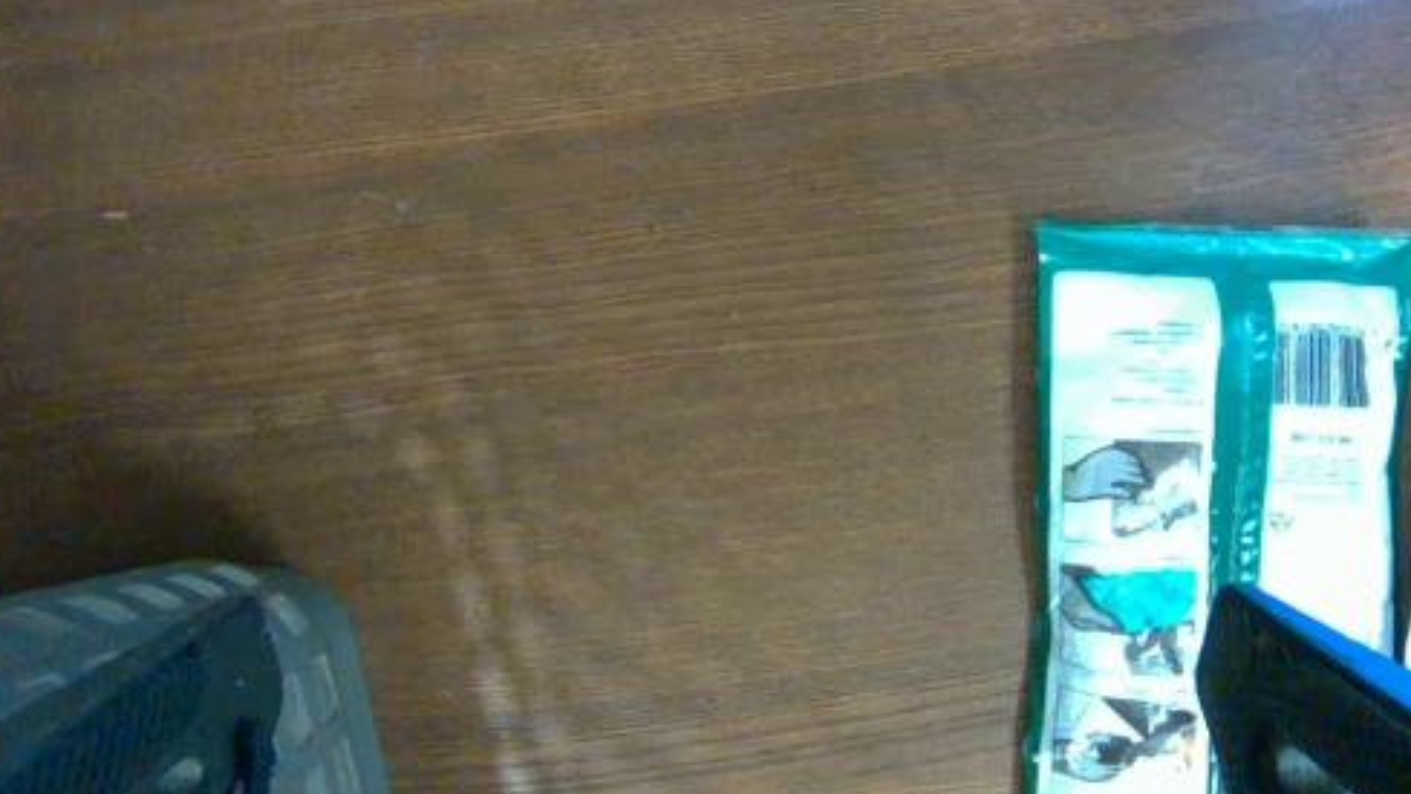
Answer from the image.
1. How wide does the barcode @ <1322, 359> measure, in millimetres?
34 mm
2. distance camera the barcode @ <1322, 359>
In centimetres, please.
34.5 cm
